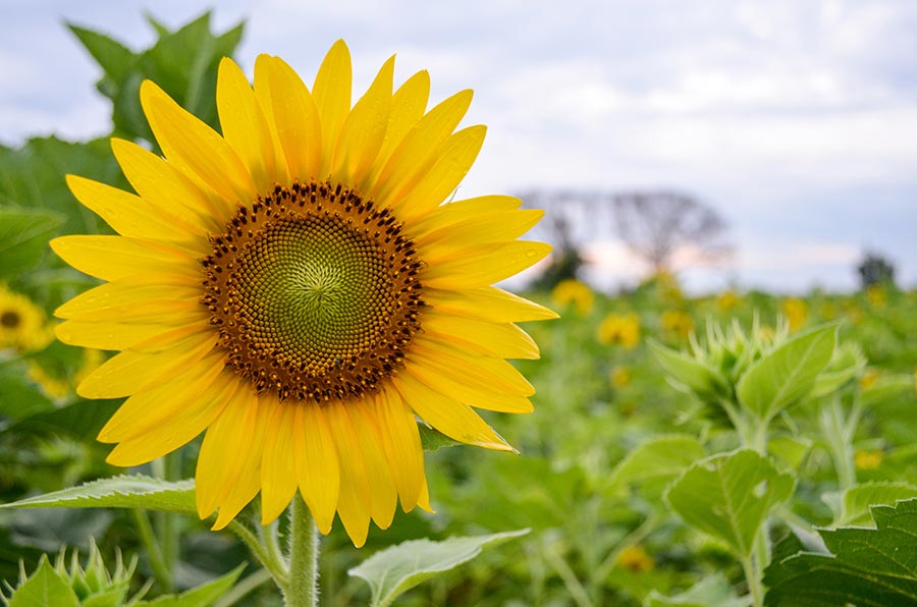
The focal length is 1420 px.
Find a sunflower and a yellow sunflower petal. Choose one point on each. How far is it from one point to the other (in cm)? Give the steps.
Sunflower: at (305, 293), depth ≈ 54.7 cm
Yellow sunflower petal: at (351, 475), depth ≈ 53.4 cm
Gap in the image plane ≈ 7.1 cm
Depth gap = 54.7 - 53.4 = 1.3 cm
Straight-line distance = √(gap in the image plane² + depth gap²) = √(7.1² + 1.3²) = 7.2 cm
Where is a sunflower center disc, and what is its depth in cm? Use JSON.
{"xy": [314, 292], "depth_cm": 54.7}
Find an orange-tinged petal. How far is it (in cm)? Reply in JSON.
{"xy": [332, 98], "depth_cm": 52.4}
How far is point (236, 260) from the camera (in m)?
0.547
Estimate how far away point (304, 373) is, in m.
0.546
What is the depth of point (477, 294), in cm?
54.2
